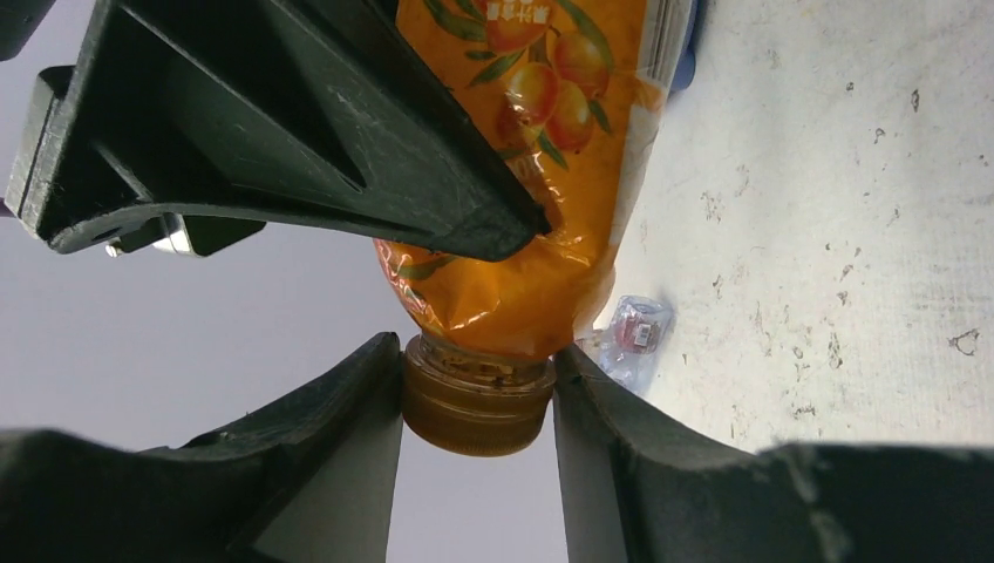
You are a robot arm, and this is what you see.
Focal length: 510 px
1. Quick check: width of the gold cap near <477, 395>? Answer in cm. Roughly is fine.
Probably around 3 centimetres.
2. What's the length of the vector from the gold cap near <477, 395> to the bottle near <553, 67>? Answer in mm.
Roughly 70 millimetres in a straight line.
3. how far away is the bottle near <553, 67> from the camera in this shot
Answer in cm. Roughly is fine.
9 centimetres from the camera.
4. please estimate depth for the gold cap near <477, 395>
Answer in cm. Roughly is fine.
12 centimetres or so.
